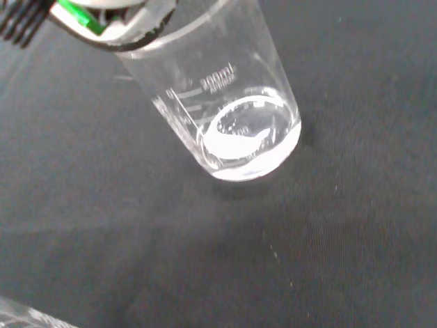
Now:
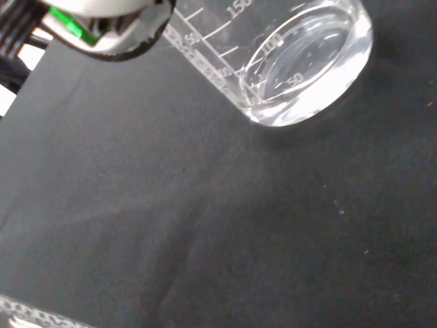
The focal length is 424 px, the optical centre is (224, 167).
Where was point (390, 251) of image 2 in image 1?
[306, 285]
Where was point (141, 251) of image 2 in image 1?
[101, 267]
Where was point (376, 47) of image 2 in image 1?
[302, 134]
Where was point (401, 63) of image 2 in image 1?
[319, 153]
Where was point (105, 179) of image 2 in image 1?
[52, 194]
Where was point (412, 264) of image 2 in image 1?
[320, 295]
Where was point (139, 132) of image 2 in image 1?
[89, 155]
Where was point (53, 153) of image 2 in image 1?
out of view
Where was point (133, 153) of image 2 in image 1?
[84, 175]
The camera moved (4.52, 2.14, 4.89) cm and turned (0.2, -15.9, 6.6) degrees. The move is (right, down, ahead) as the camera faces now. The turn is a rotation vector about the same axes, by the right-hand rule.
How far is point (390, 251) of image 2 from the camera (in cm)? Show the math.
Same point in image 1: (306, 285)
Lens distortion: small
Without the rotation = (306, 285) rotated by (-0.2, 15.9, -6.6) degrees = (454, 281)
Disparity in x = 454 - 390 = 64 px
Pixels from centre = 454 - 224 = 230 px
Depth = (focal length * move right - pixels from centre * move ahead) / disparity = (424 * 4.52 - 230 * 4.89) / 64 = (1916.48 - 1124.7) / 64 = 791.78 / 64 = 12.4 cm
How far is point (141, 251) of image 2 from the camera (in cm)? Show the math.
Same point in image 1: (101, 267)
Lens distortion: small
Without the rotation = (101, 267) rotated by (-0.2, 15.9, -6.6) degrees = (233, 271)
Disparity in x = 233 - 141 = 92 px
Pixels from centre = 233 - 224 = 9 px
Depth = (focal length * move right - pixels from centre * move ahead) / disparity = (424 * 4.52 - 9 * 4.89) / 92 = (1916.48 - 44.01) / 92 = 1872.47 / 92 = 20.4 cm
